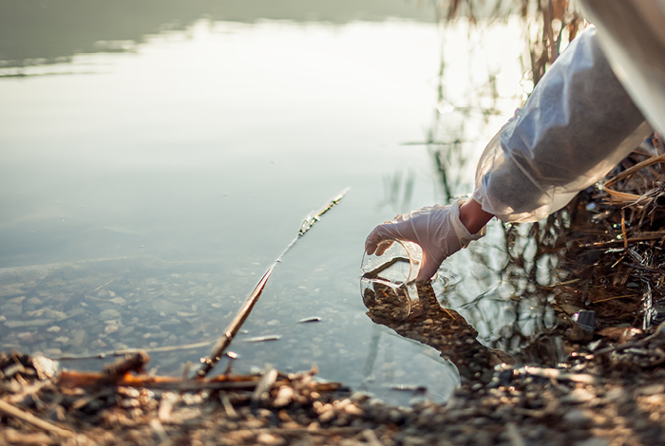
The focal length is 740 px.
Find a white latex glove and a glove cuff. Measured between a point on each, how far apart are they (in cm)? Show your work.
White latex glove: pixel (426, 234), depth ≈ 116.2 cm
Glove cuff: pixel (462, 227), depth ≈ 112.9 cm
Difference across the image ≈ 5.3 cm
Depth difference = 116.2 - 112.9 = 3.3 cm
Total distance = √(difference across the image² + depth difference²) = √(5.3² + 3.3²) = 6.2 cm
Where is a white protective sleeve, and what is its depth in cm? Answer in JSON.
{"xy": [560, 137], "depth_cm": 100.3}
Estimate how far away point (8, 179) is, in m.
1.478
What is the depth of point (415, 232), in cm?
116.9
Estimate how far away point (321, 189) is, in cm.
150.1
